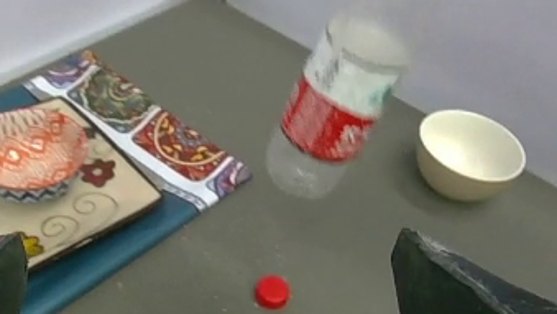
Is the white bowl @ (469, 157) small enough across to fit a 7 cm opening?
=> no
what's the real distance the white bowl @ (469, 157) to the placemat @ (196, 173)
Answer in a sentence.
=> A string stretched from the white bowl @ (469, 157) to the placemat @ (196, 173) would measure 32.2 cm.
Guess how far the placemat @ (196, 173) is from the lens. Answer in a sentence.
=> Seen from the camera, the placemat @ (196, 173) lies at a depth of 71.6 cm.
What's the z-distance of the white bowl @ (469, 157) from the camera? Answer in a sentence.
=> Along the camera's viewing axis, the white bowl @ (469, 157) is 75.1 cm out.
